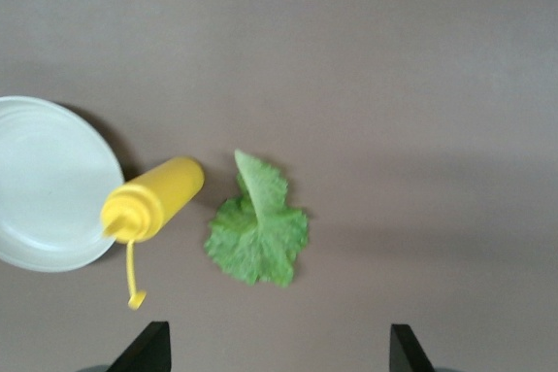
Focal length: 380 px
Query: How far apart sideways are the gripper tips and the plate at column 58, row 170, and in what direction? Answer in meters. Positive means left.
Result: 0.272
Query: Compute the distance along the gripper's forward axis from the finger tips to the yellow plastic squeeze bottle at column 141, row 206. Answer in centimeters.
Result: 12.9
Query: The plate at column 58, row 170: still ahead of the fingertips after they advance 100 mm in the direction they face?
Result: Yes.
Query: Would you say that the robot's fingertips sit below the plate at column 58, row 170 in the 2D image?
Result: Yes.
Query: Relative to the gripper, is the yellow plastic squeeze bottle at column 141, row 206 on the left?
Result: Yes.
